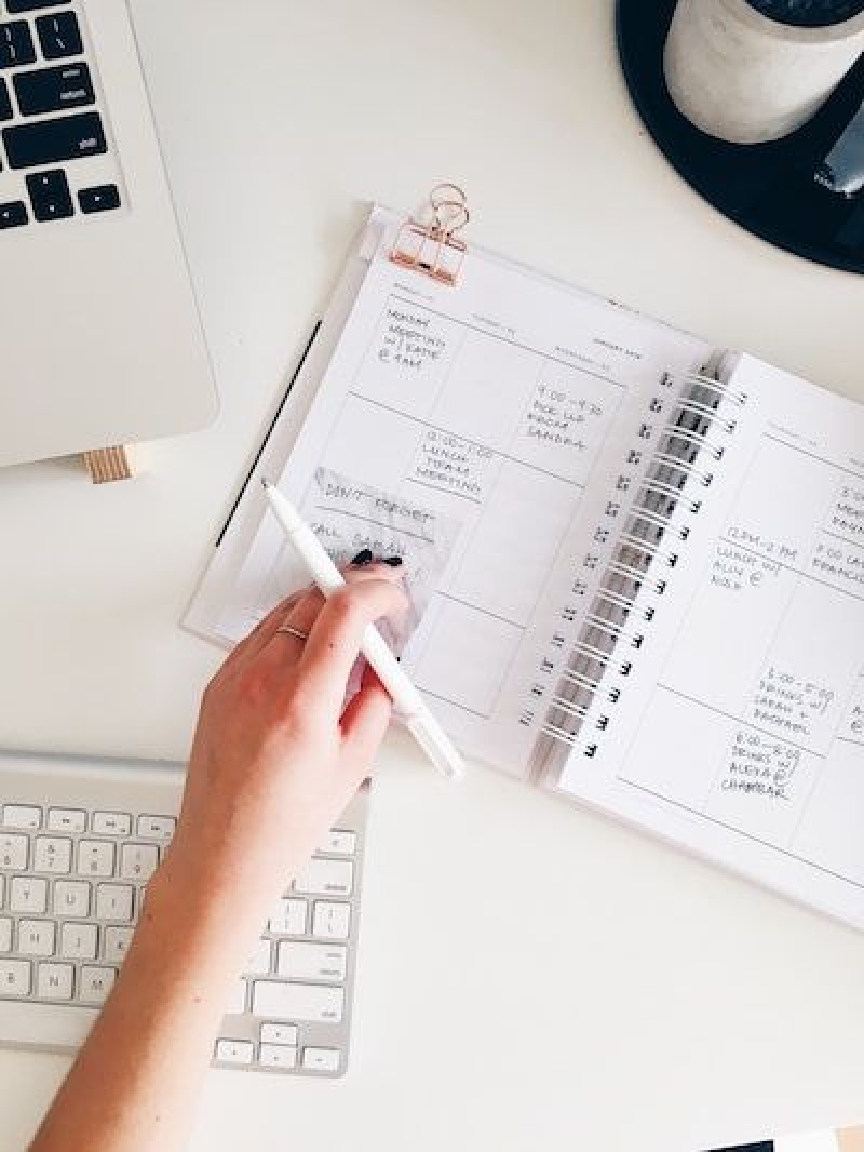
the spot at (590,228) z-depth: 40 inches
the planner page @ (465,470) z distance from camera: 40 inches
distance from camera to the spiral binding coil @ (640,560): 39 inches
